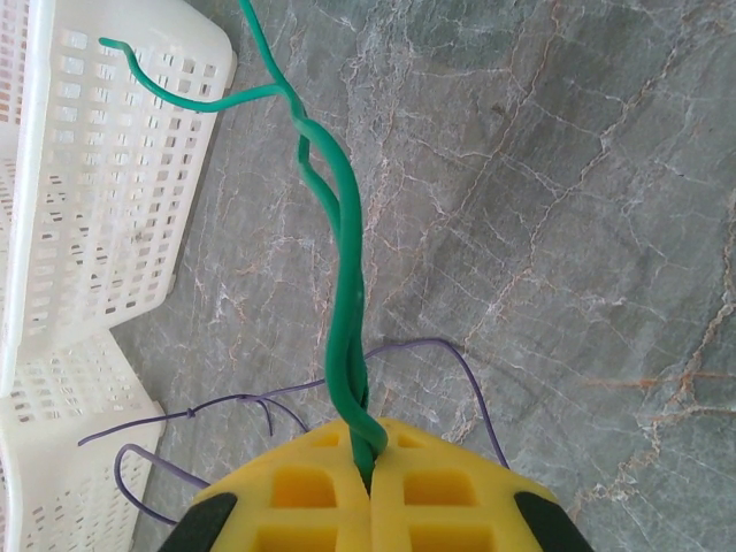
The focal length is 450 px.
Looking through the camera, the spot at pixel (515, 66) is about 156 mm away.
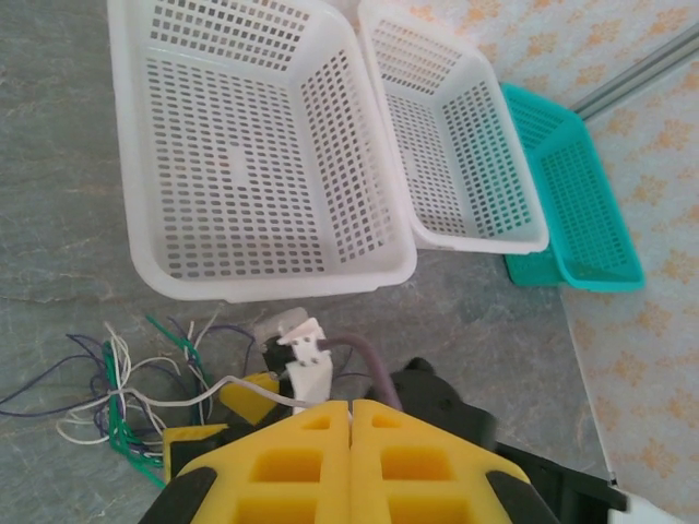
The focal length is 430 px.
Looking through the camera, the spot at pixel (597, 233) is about 774 mm away.
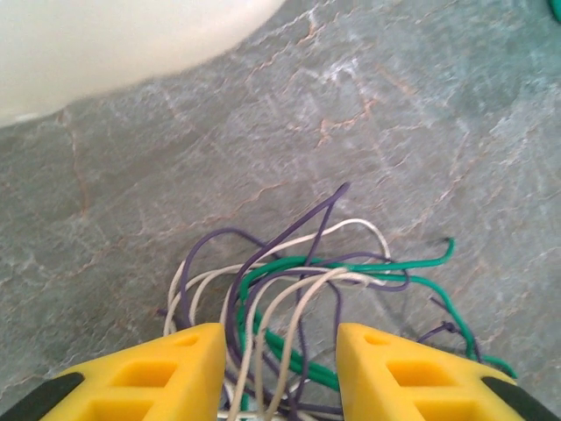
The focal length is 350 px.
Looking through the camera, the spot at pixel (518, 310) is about 212 mm away.
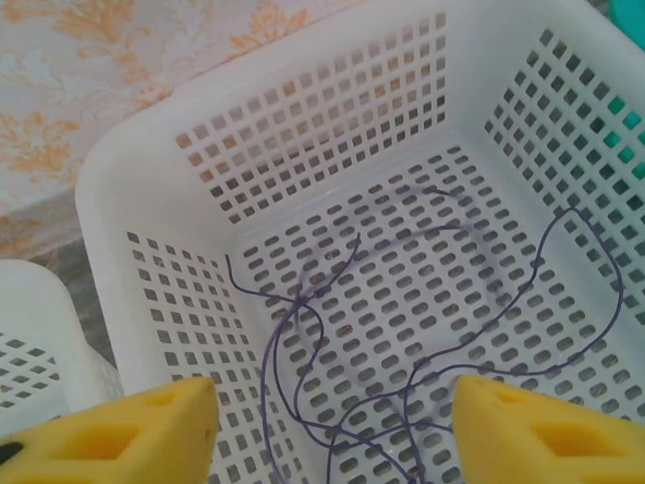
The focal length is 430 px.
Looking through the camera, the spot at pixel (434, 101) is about 276 mm away.
